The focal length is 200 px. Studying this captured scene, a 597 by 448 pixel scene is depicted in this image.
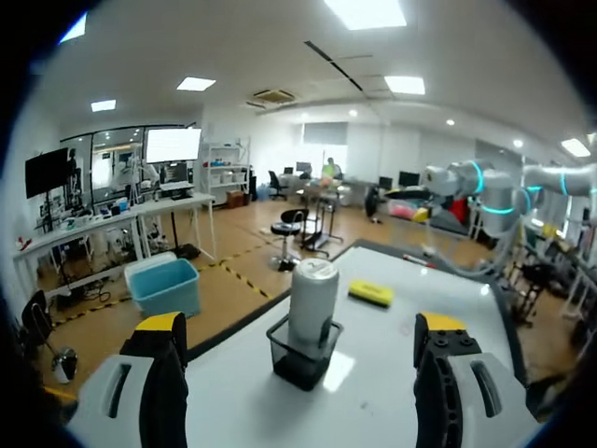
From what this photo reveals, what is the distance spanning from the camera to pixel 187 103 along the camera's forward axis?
3230mm

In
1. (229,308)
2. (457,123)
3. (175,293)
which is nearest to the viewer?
(175,293)

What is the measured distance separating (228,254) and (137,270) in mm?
1193

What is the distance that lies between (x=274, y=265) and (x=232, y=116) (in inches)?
161.61

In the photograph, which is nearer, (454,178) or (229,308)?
(454,178)

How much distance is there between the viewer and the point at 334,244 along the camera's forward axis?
112.83 inches

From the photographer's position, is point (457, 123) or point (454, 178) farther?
point (457, 123)

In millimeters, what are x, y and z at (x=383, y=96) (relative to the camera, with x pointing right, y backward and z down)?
(1569, -2958, -2609)

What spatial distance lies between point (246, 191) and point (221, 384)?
4.94 meters

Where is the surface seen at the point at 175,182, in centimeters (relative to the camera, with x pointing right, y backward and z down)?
(-138.8, -179.1, -52.8)

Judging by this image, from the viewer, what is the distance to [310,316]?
192 millimetres

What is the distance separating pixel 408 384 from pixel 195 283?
134.1 centimetres

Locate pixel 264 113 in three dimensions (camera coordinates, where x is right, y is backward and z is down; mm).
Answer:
(-1022, -4507, -3110)

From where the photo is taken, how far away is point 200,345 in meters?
0.28

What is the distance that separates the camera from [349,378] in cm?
24.7

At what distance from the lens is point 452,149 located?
3.18 meters

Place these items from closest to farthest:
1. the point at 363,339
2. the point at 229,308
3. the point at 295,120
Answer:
1. the point at 363,339
2. the point at 229,308
3. the point at 295,120

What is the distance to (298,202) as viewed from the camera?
5.24m

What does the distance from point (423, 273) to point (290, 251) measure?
202.5cm

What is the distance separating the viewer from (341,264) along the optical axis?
24.51 inches

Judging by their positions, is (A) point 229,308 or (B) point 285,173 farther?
(B) point 285,173

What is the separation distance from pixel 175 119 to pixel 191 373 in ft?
19.01

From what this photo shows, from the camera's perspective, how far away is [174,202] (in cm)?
155.2
